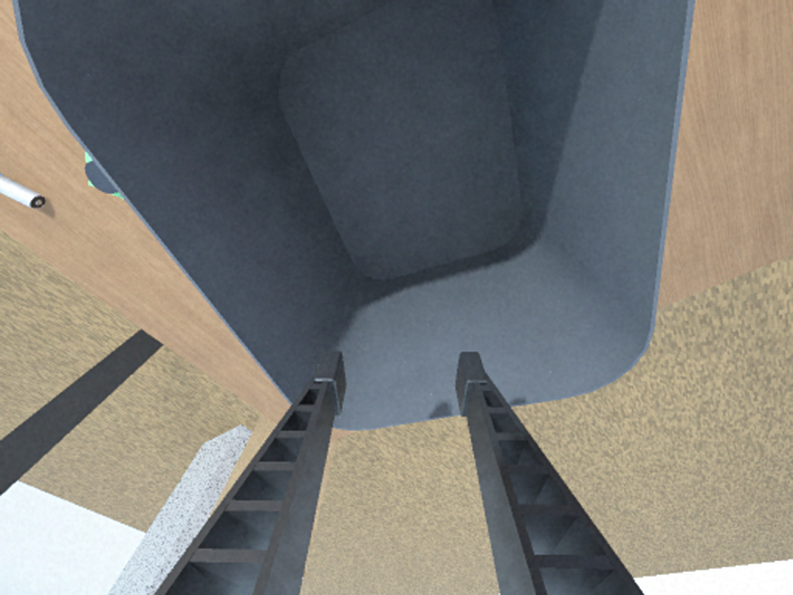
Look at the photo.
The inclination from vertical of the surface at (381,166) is 90°.
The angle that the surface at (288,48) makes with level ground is 88°.
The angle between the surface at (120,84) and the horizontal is 90°.
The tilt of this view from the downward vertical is 33°.
